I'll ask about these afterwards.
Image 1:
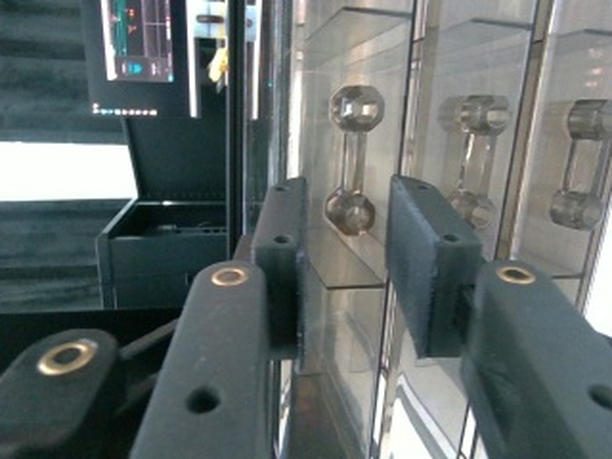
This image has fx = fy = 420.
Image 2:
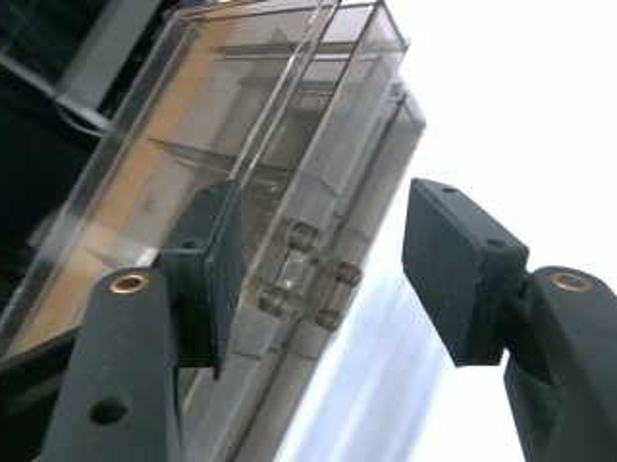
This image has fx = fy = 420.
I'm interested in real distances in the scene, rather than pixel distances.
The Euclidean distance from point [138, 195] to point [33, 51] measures 1.4 meters.
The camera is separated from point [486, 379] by 0.2 meters.
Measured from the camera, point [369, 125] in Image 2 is 0.2 meters away.
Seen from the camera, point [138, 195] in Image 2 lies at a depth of 0.3 meters.
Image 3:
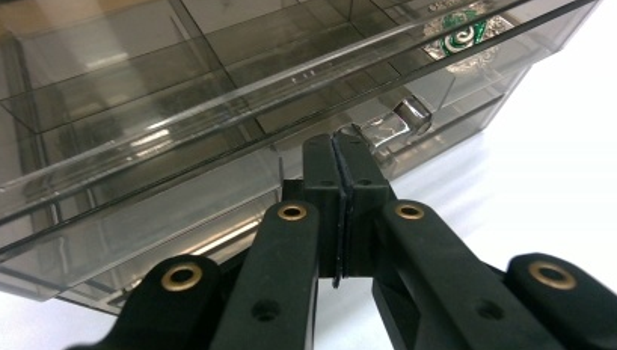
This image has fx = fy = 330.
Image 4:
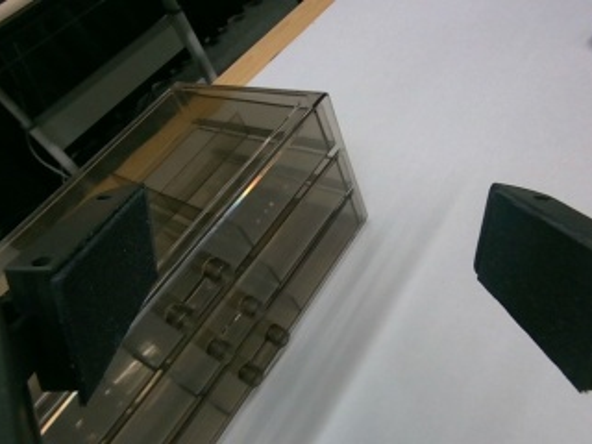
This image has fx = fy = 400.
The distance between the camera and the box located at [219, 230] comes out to 0.2 meters.
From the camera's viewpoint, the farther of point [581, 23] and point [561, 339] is point [581, 23].
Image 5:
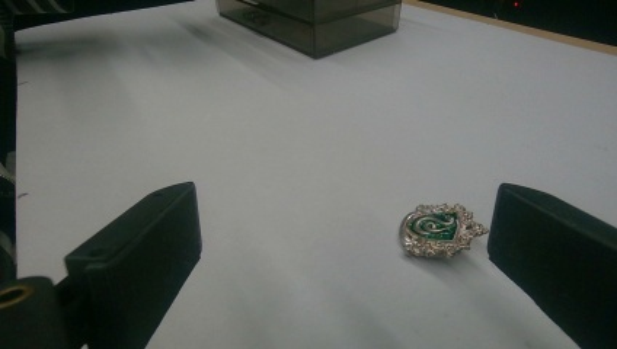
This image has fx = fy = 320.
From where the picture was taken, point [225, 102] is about 0.3 meters away.
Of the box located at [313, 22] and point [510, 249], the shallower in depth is point [510, 249].
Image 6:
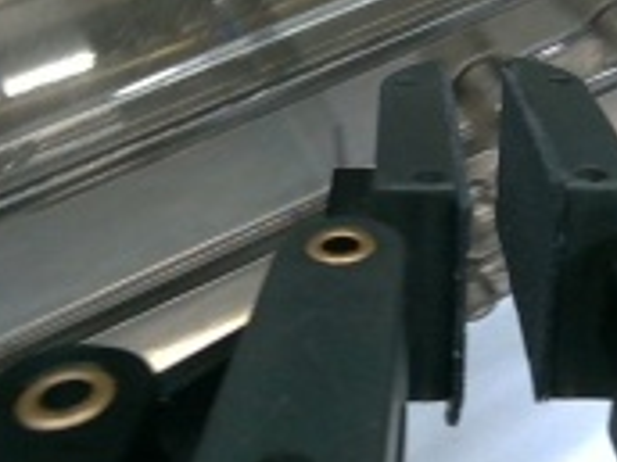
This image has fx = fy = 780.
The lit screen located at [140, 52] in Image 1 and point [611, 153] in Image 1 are 1.4 meters apart.
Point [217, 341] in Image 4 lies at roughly 0.2 meters from the camera.
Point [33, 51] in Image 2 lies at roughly 1.3 meters from the camera.
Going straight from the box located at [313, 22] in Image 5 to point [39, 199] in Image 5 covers 0.3 meters.
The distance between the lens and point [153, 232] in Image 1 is 1.4 meters.
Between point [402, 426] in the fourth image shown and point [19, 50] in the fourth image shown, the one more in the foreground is point [402, 426] in the fourth image shown.
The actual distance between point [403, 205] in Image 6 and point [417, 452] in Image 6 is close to 0.1 meters.
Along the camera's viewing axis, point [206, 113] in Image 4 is 0.3 meters out.
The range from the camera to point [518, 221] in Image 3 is 0.2 meters.
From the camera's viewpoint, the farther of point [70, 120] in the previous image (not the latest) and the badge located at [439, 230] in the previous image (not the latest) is point [70, 120] in the previous image (not the latest).
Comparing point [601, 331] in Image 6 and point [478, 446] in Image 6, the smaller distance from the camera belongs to point [601, 331] in Image 6.
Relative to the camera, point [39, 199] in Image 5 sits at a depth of 0.2 meters.
